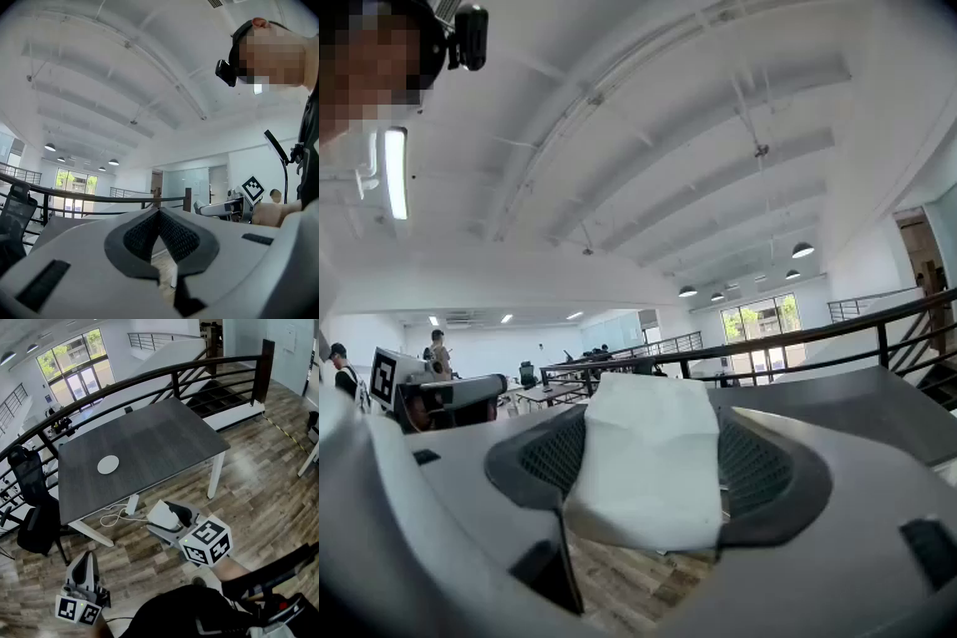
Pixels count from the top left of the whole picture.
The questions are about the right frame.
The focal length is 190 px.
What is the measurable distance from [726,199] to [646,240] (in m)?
2.33

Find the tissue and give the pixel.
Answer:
[643, 455]

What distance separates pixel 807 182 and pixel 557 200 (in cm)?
528.9

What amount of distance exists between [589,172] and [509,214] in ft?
4.82

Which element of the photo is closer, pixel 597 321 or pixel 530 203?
pixel 530 203

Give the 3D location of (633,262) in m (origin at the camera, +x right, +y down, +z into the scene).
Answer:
(-0.154, -1.821, 5.928)

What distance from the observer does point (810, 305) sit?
5593 millimetres

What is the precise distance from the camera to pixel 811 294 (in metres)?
5.54

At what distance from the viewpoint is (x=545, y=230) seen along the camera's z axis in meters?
3.66

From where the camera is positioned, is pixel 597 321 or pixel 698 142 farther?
pixel 597 321

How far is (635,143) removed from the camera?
6.930ft

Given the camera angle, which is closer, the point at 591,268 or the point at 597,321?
the point at 591,268

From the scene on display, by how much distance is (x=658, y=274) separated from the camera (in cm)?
664.1

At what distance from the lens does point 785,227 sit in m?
4.39

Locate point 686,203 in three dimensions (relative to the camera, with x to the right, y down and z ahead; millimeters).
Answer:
(968, -2413, 3493)

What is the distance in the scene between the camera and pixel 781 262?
19.719 ft

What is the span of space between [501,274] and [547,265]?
1034 mm

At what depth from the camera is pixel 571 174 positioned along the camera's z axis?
2437 mm
